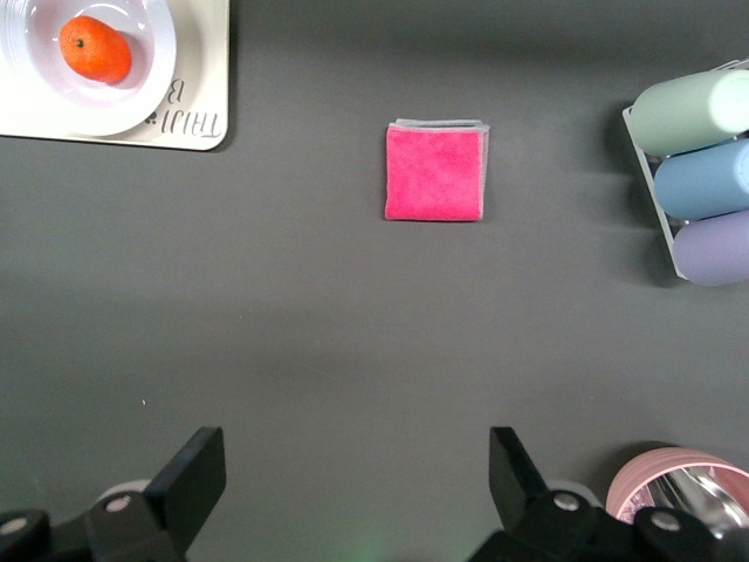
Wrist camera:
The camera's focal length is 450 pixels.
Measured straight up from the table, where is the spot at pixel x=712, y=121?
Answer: 6.2 inches
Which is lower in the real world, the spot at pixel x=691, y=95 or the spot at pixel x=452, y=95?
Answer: The spot at pixel x=452, y=95
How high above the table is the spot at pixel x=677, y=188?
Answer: 3.5 inches
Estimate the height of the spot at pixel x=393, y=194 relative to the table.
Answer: 0.7 inches
